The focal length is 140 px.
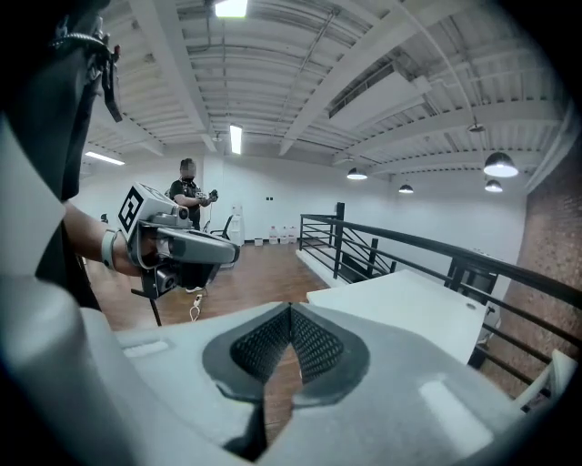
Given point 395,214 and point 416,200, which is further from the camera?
point 395,214

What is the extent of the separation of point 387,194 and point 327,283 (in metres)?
5.365

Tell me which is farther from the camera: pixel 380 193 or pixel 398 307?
pixel 380 193

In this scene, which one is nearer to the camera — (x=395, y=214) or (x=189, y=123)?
(x=189, y=123)

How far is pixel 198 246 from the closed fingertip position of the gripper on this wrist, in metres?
0.110

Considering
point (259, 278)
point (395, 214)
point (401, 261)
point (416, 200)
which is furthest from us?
point (395, 214)

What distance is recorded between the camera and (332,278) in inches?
81.58

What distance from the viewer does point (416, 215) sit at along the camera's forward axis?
4.146 meters

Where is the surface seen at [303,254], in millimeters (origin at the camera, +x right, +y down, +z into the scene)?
(244, 455, 3001)

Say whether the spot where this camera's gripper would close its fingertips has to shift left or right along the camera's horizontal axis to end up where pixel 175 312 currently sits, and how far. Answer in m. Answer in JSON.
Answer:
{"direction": "left", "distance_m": 1.344}

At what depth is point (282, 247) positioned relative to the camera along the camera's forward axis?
12.812ft

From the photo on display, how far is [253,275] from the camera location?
7.486 feet

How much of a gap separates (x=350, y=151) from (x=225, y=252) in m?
4.352

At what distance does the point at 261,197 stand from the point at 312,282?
9.150 feet

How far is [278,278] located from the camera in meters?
2.261

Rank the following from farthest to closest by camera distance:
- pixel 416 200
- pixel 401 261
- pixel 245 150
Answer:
pixel 416 200
pixel 245 150
pixel 401 261

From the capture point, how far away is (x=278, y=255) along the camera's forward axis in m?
3.264

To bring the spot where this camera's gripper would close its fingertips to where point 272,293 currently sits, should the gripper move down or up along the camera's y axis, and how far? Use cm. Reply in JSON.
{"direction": "down", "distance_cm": 79.5}

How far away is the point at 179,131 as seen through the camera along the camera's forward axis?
2250mm

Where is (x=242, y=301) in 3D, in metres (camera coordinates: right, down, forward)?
(-0.643, 0.875, 1.608)

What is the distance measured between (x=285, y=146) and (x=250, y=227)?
96.03 inches

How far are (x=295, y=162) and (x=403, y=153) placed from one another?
3274mm

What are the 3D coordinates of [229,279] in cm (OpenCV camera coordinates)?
(-101.7, 74.8, 205.7)

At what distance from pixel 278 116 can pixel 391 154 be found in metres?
3.433

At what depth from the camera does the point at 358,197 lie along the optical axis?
474.7 centimetres

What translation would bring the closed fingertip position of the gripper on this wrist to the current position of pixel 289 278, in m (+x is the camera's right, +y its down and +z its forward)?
(-0.037, 0.713, 2.156)

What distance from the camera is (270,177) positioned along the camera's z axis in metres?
3.810
